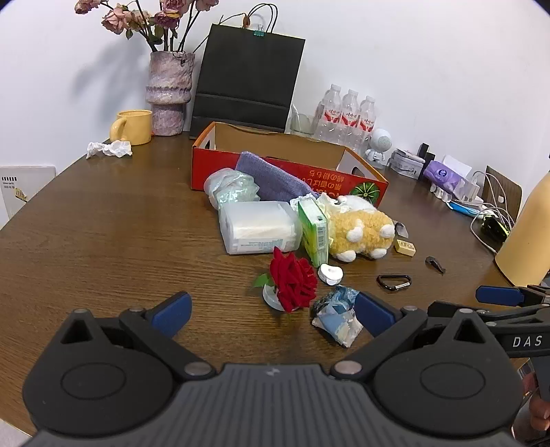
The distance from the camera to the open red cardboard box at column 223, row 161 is 0.366 m.
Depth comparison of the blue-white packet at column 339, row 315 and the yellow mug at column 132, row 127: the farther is the yellow mug.
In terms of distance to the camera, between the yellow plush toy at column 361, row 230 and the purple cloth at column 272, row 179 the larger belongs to the purple cloth.
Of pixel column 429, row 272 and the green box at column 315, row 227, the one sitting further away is pixel column 429, row 272.
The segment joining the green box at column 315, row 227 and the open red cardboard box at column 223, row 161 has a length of 0.186 m.
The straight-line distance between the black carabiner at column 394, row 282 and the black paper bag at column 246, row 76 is 0.588 m.
